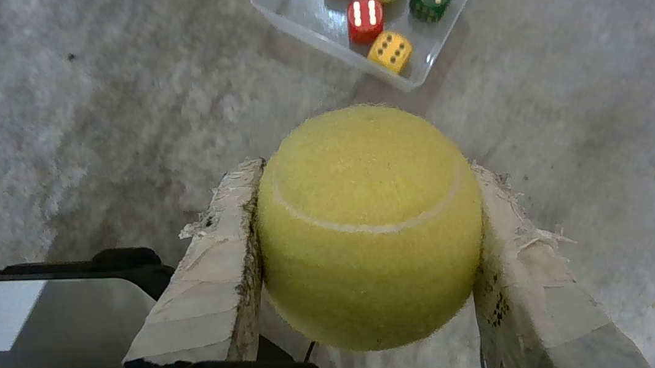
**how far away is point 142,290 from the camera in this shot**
14.3 inches

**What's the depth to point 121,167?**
24.5 inches

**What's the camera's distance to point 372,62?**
21.4 inches

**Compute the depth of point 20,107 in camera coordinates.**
25.1 inches

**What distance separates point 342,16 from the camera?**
23.8 inches

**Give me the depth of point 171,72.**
24.4 inches

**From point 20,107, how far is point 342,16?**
21.0 inches

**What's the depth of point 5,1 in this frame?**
25.4 inches

